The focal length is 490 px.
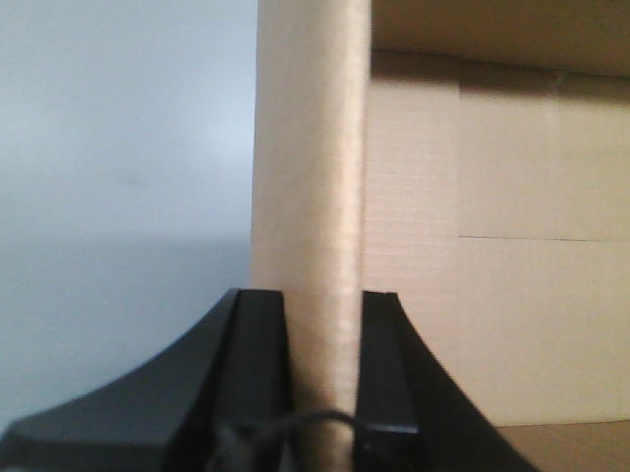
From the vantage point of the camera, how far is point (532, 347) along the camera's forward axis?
345mm

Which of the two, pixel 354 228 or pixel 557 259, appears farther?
pixel 557 259

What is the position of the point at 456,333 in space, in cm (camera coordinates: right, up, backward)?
(9.3, -6.5, -33.5)

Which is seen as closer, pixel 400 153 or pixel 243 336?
pixel 243 336

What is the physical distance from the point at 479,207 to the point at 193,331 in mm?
288

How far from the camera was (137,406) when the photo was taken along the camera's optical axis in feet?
0.217

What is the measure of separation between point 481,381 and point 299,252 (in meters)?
0.275

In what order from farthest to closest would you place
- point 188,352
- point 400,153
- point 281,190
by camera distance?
point 400,153
point 281,190
point 188,352

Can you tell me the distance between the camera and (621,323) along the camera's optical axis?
0.371 meters

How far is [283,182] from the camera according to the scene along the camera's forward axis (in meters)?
0.117

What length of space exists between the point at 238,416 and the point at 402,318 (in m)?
0.040

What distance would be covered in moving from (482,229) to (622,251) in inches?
4.72

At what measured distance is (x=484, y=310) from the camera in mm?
338

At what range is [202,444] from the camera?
2.78 inches

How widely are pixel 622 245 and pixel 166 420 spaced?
0.403m

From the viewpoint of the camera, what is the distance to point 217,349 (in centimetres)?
8.5

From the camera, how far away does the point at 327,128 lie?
0.092m

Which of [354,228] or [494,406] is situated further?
[494,406]

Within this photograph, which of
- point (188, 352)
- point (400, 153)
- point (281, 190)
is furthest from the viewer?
point (400, 153)

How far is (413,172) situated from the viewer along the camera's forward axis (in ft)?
1.093

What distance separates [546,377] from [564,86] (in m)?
0.210

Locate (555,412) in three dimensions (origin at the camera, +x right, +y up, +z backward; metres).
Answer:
(0.164, -0.121, -0.350)

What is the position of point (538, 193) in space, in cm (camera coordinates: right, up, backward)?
(15.9, 3.1, -35.7)
